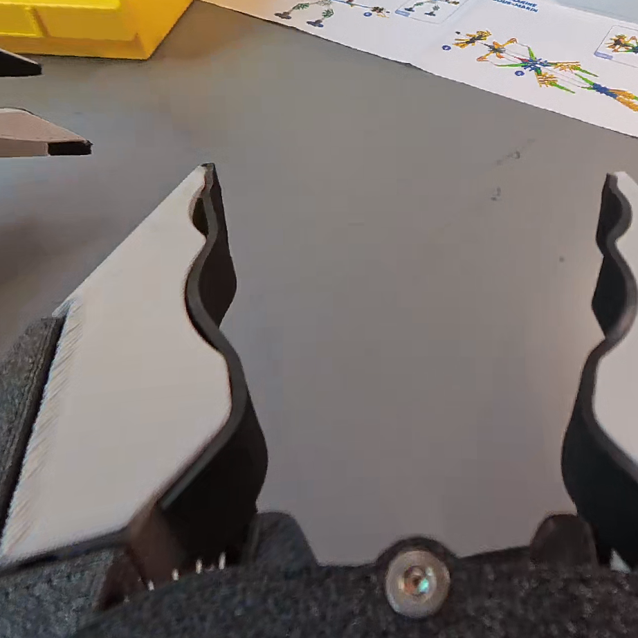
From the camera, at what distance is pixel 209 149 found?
0.347 meters

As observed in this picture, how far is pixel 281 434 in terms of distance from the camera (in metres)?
0.238

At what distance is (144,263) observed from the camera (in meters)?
0.105

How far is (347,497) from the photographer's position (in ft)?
0.722

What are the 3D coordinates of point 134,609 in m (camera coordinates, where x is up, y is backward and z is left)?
(-0.025, -0.059, 0.015)

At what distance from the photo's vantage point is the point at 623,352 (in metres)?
0.076

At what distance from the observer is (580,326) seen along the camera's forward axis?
24.3 centimetres

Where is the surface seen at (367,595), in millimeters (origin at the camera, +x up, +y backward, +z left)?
(-24, -56, -5)

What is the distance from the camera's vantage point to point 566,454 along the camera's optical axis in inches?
3.16

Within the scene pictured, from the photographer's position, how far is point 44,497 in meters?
0.073

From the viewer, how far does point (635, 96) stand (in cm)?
33.1
